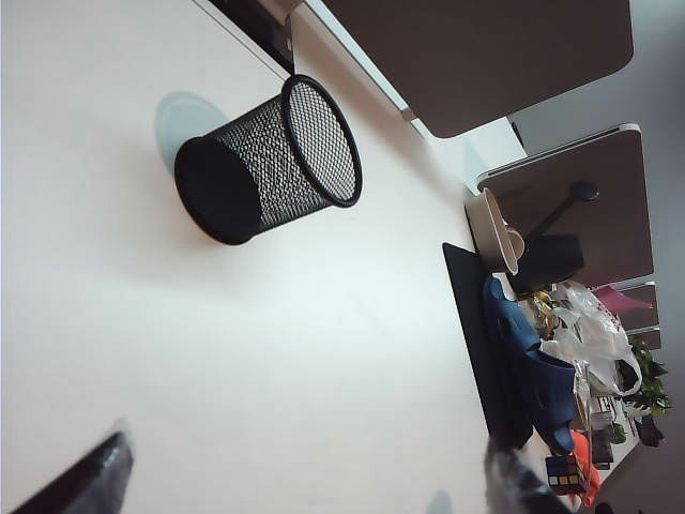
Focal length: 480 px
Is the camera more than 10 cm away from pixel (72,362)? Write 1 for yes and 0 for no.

1

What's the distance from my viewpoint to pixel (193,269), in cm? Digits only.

31.9

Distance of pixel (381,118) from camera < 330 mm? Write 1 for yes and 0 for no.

0

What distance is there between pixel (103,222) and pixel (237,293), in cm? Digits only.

10.5

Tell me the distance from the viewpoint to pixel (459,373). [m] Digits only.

0.708

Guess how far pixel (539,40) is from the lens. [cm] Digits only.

67.0

